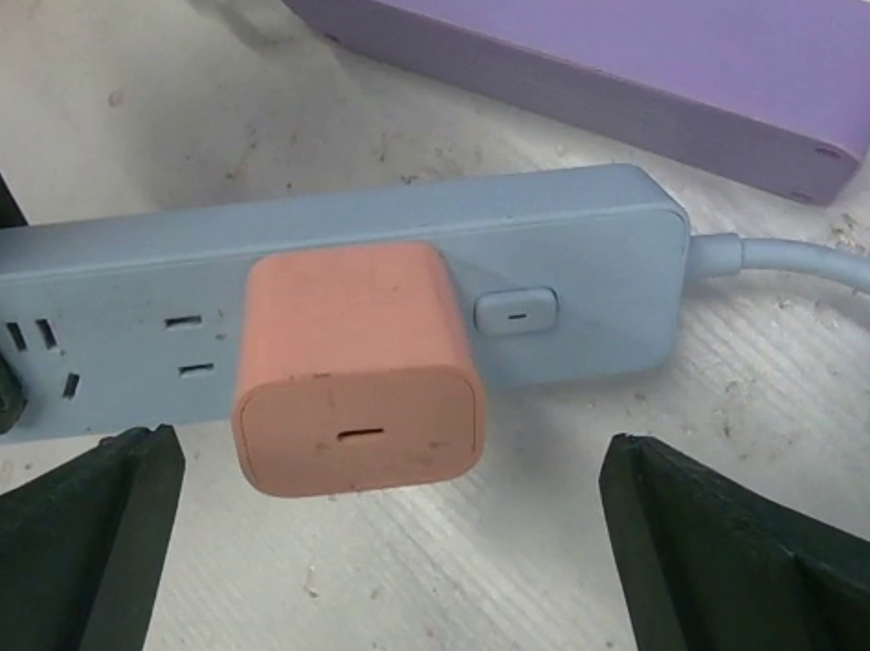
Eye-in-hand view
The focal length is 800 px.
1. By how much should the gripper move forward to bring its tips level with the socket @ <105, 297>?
Around 0.031 m.
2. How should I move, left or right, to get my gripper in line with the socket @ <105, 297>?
Left.
